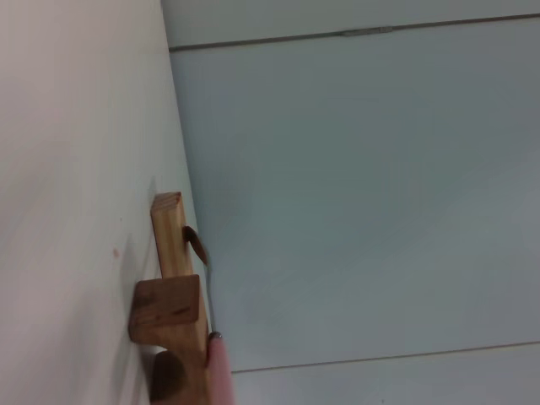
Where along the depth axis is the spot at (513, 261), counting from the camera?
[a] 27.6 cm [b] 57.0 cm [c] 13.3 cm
b
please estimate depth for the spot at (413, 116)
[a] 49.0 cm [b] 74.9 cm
a
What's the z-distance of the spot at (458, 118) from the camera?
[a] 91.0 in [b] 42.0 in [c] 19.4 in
c
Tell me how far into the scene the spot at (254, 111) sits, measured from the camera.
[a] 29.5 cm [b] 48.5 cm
b
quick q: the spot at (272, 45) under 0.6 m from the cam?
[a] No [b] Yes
b
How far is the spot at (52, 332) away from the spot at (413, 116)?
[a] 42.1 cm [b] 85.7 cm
a
